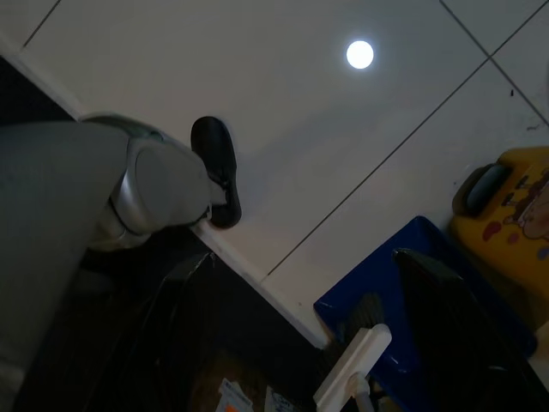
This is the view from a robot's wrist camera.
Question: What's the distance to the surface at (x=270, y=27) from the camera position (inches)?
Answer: 22.2 in

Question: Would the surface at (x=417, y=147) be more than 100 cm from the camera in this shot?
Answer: no

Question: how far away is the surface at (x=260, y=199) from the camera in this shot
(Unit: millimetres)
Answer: 621 mm

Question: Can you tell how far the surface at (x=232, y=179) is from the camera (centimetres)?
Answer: 59.4 cm

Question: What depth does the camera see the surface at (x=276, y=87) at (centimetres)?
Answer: 58.2 cm

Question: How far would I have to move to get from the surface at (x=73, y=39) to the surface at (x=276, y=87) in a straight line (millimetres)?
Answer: 346 mm

